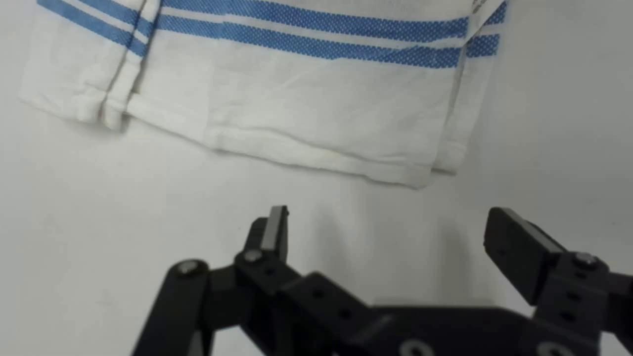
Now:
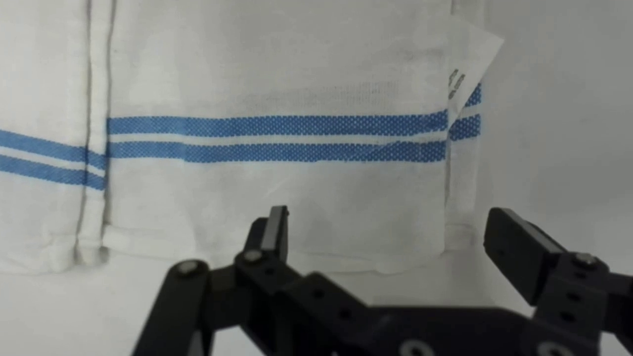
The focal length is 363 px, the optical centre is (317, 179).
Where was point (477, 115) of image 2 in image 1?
[497, 35]
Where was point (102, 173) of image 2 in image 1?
[145, 40]
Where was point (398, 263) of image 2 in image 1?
[389, 172]
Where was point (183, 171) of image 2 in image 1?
[216, 50]
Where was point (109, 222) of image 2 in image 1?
[137, 91]
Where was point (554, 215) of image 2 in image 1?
[550, 146]
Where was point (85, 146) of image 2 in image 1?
[138, 11]
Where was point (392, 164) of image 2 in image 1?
[406, 69]
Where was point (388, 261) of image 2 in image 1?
[380, 169]
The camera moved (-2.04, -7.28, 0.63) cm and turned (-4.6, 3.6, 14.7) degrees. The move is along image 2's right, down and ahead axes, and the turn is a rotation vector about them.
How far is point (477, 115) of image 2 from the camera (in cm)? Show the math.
Match in image 1: (497, 35)
Lens distortion: small
Without the rotation = (497, 35) rotated by (4.6, -3.6, -14.7) degrees = (430, -35)
Disparity in y = -35 - 115 = -150 px
Pixels from centre = -35 - 179 = -214 px
Depth = (focal length * move down - pixels from centre * move ahead) / disparity = (363 * (-7.28) - (-214) * 0.63) / (-150) = (-2642.64 - (-134.82)) / (-150) = -2507.82 / (-150) = 16.7 cm
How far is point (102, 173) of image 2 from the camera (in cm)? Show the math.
Match in image 1: (145, 40)
Lens distortion: small
Without the rotation = (145, 40) rotated by (4.6, -3.6, -14.7) degrees = (75, 55)
Disparity in y = 55 - 173 = -118 px
Pixels from centre = 55 - 179 = -124 px
Depth = (focal length * move down - pixels from centre * move ahead) / disparity = (363 * (-7.28) - (-124) * 0.63) / (-118) = (-2642.64 - (-78.12)) / (-118) = -2564.52 / (-118) = 21.7 cm
